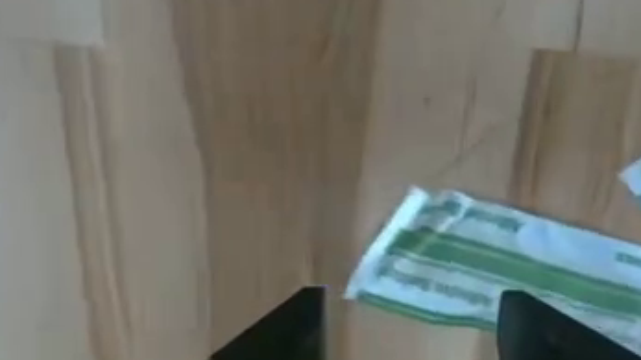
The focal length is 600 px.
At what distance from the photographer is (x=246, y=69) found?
0.129 m

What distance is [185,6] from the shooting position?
12.6 centimetres

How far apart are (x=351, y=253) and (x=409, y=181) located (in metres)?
0.022

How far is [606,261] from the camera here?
132 mm

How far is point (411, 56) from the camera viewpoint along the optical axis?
124 millimetres

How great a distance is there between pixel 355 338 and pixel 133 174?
0.066m

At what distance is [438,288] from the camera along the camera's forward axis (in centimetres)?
14.0

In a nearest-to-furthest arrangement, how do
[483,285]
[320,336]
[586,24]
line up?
[320,336] → [586,24] → [483,285]

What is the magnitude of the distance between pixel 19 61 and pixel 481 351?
0.125m

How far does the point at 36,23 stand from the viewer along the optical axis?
13.1 cm

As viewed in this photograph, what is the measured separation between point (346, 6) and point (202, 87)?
35 mm

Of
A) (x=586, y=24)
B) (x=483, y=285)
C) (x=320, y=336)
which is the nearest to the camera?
(x=320, y=336)

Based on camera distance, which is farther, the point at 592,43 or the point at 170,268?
the point at 170,268

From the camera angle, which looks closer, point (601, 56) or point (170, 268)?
point (601, 56)

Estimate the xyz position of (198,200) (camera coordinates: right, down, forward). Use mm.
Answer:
(-28, 5, 140)

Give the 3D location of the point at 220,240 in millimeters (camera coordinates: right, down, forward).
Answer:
(-23, 15, 143)

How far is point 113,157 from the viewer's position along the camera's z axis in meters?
0.139

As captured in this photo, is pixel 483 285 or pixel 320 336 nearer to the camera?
pixel 320 336

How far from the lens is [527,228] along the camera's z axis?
5.21 inches

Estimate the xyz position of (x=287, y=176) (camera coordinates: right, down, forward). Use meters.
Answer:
(-0.007, -0.001, 0.136)

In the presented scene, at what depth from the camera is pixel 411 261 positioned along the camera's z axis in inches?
5.46

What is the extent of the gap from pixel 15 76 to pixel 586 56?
0.120 m
